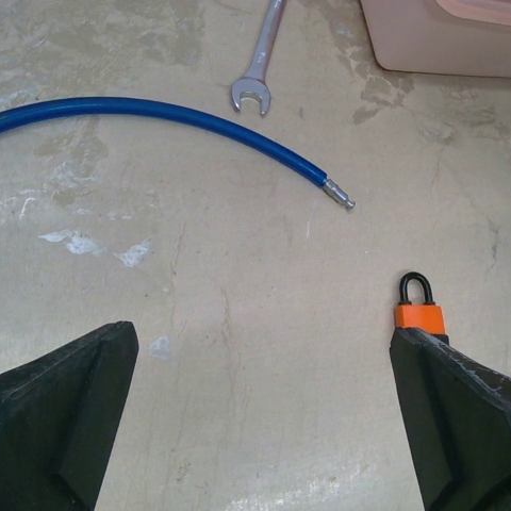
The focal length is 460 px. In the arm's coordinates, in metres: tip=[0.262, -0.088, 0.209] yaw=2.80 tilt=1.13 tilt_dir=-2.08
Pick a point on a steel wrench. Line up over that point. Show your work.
Steel wrench: at (250, 87)
Going straight down, the gripper lands at: (179, 360)
Error right in the picture ≈ 0.043 m
Error up in the picture ≈ 0.225 m
Picture right, in the arm's axes = (cos(yaw), sin(yaw)) = (cos(2.80), sin(2.80)) = (-0.942, 0.335)
Picture up, in the arm's axes = (-sin(yaw), cos(yaw)) = (-0.335, -0.942)
Move = error right × picture right + error up × picture up = 0.043 × (-0.942, 0.335) + 0.225 × (-0.335, -0.942) = (-0.116, -0.198) m
Target = tip + move = (0.262, -0.088) + (-0.116, -0.198) = (0.146, -0.286) m
Length of the move = √((-0.116)² + (-0.198)²) = 0.229 m
Lined up to begin with (within 0.02 m)? 0.229 ≥ 0.02, so no
